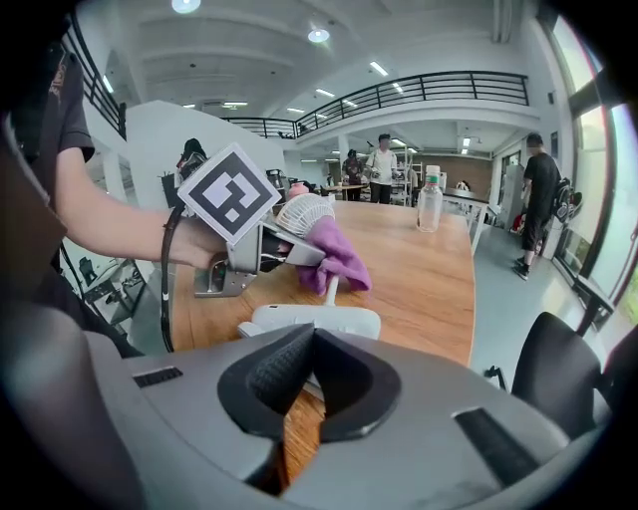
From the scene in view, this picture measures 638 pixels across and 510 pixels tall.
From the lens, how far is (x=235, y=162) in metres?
0.10

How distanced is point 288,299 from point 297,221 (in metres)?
0.13

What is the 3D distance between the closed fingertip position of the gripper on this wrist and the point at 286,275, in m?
0.20

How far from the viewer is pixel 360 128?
3198 millimetres

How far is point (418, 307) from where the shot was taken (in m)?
0.19

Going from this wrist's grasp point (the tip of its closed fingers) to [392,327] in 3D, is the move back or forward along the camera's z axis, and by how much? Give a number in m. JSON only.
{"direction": "forward", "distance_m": 0.065}

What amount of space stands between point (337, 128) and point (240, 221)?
4.98 metres

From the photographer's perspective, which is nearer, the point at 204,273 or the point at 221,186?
the point at 221,186

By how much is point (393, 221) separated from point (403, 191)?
12.813 feet

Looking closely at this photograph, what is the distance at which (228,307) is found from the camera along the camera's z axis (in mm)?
235

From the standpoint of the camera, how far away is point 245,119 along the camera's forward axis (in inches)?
132.42

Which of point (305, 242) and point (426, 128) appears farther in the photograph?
point (426, 128)

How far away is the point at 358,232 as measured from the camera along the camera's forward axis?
46.1cm

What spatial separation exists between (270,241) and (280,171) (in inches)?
28.27

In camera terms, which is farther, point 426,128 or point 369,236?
point 426,128

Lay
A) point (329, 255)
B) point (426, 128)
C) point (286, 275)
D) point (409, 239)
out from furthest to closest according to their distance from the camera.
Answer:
point (426, 128)
point (409, 239)
point (286, 275)
point (329, 255)

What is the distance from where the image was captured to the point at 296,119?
167.78 inches

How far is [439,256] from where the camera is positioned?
0.29 m

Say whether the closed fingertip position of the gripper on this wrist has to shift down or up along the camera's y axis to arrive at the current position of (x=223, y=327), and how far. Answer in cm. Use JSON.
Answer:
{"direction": "down", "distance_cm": 6.3}

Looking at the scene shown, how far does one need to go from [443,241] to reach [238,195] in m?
0.49

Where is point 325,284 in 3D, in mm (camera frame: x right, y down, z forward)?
(16, 49, 219)

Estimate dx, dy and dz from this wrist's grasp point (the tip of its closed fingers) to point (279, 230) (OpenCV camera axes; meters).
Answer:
(-0.030, -0.075, 0.049)

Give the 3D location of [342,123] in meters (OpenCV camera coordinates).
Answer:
(0.761, -3.529, 3.344)

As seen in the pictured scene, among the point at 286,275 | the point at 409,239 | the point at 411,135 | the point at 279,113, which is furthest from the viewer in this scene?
the point at 279,113

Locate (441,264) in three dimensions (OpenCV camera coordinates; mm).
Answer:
(269, 27, 265)

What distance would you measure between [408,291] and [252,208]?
25.2cm

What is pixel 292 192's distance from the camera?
2.089ft
